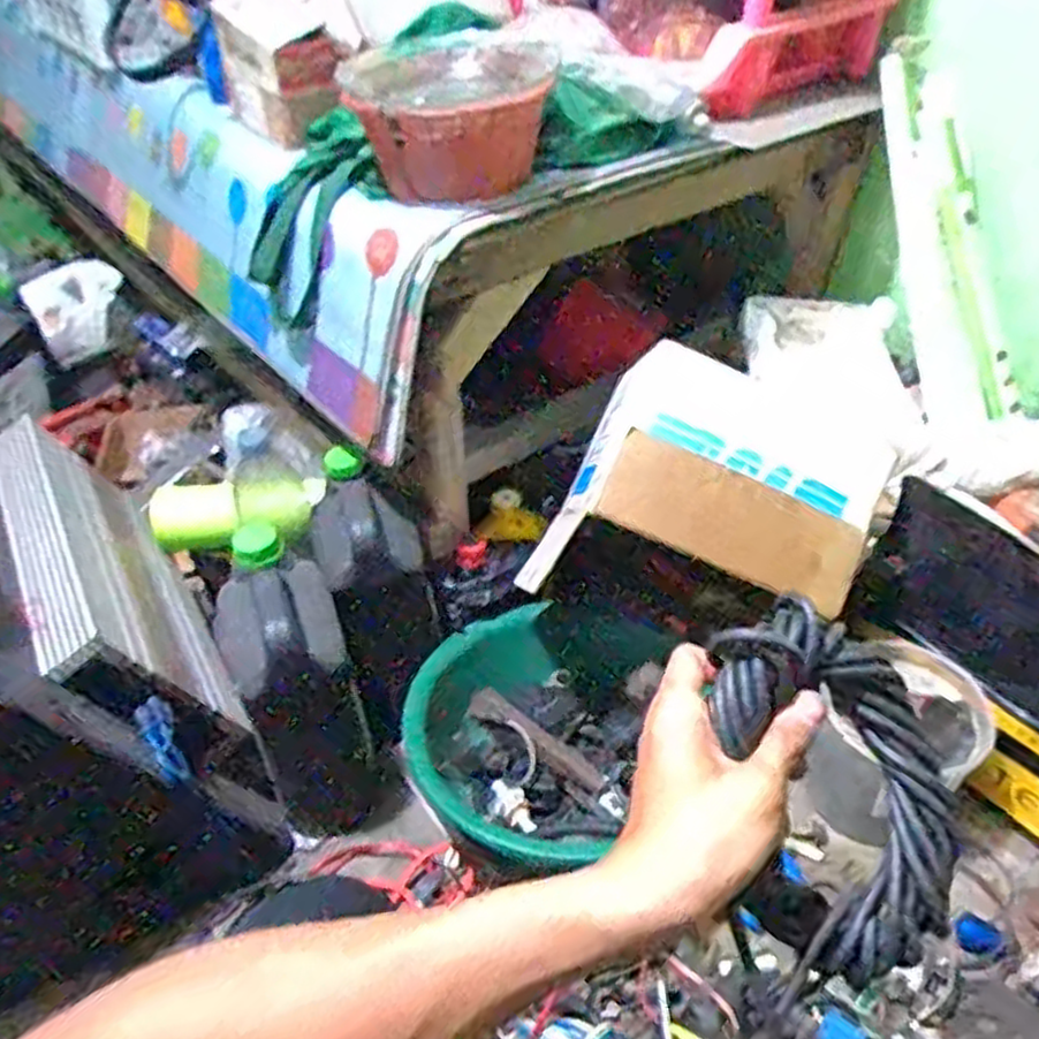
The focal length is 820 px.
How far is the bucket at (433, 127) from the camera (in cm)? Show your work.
Endpoints: (335, 77), (555, 77)
Actual size: about 21.3 cm
Apparent size = 555 - 335 = 220 px
Distance = focal length * actual size / apparent size = 820 * 21.3 / 220 = 79.4 cm
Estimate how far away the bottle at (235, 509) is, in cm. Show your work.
Endpoints: (147, 514), (321, 499)
Actual size: about 21.7 cm
Apparent size = sqrt((321 - 147)^2 + (514 - 499)^2) = 175 px
Distance = focal length * actual size / apparent size = 820 * 21.7 / 175 = 101.7 cm
